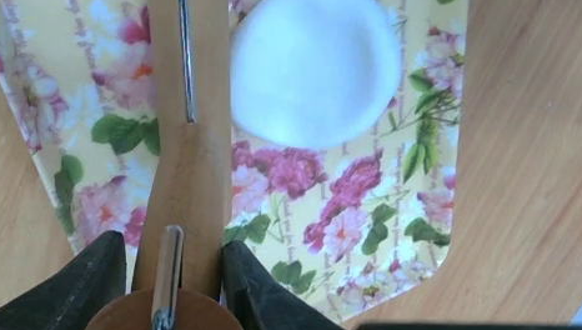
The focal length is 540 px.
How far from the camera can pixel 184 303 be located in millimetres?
94

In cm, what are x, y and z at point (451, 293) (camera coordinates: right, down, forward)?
(11.6, 9.6, 42.3)

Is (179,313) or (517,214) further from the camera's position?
(517,214)

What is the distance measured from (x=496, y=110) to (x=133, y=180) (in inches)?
8.97

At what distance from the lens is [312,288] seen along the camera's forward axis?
0.340 m

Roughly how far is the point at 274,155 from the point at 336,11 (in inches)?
2.98

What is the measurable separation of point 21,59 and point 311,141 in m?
0.137

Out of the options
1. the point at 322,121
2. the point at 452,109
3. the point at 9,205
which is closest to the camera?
the point at 9,205

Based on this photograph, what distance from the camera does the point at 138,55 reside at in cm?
21.6

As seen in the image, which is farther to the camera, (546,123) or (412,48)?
(546,123)

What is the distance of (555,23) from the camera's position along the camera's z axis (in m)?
0.342

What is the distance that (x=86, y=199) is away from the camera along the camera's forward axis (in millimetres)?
232

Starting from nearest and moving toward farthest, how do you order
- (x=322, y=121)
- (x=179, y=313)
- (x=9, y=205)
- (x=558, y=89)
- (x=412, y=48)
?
(x=179, y=313) → (x=9, y=205) → (x=322, y=121) → (x=412, y=48) → (x=558, y=89)

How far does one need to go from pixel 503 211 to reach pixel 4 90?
343mm

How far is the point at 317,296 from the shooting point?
13.67 inches

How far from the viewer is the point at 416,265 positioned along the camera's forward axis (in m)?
0.373

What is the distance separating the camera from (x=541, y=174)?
0.408 meters

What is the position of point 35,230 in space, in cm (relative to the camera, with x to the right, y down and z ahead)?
(-11.7, 3.0, 22.8)

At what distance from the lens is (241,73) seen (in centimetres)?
23.4

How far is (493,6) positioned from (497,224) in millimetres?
164

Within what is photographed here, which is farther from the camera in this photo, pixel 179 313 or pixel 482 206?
pixel 482 206

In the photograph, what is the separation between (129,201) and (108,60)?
69 millimetres

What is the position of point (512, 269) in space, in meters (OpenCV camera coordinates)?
(0.168, 0.082, 0.450)
